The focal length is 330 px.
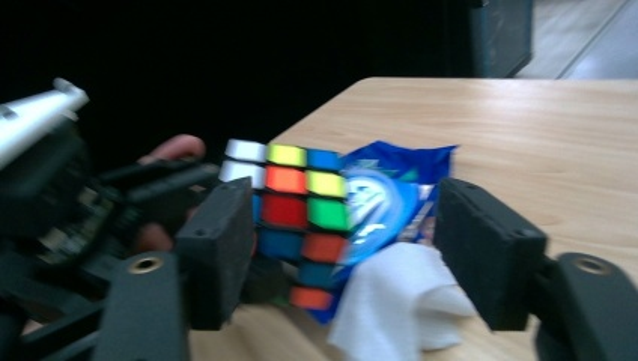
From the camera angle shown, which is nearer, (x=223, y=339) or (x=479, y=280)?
(x=479, y=280)

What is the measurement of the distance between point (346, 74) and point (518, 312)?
1.43 metres

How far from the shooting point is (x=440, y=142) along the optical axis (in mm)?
394

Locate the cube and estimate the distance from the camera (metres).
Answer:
(294, 203), 0.134 metres

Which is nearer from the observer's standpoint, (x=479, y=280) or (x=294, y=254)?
(x=479, y=280)

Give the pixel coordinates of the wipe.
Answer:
(391, 309)

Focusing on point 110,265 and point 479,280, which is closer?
point 479,280

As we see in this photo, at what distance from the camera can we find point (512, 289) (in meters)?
0.07

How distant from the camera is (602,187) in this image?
26.6cm

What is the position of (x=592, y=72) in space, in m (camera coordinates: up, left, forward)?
(0.519, -1.323, 1.567)

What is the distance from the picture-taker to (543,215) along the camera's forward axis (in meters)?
0.26

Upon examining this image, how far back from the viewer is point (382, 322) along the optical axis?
19.8cm

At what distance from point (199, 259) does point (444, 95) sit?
48.9cm

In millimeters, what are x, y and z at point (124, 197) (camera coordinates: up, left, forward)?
(-9, 103, 173)

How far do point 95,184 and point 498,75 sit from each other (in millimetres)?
1838

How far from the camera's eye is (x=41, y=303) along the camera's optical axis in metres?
0.13

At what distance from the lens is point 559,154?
0.31m

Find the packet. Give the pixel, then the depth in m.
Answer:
[391,196], 0.298 m

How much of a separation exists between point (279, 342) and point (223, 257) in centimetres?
21.1

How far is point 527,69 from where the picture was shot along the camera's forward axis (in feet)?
5.92
